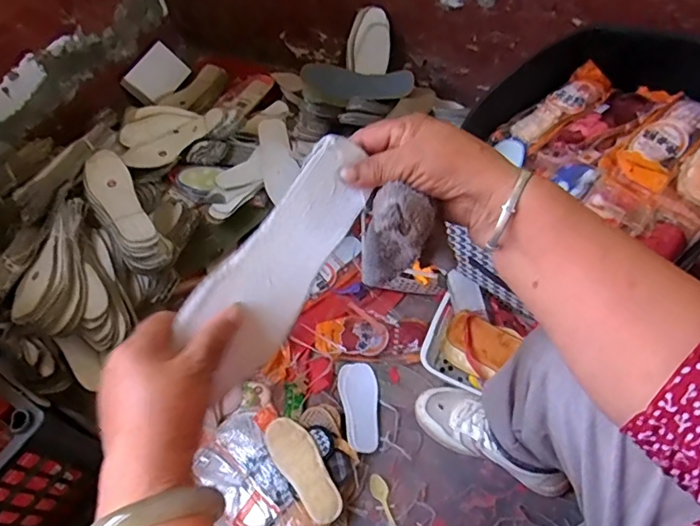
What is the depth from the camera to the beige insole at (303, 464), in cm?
75.2
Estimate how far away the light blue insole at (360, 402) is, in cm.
83.1
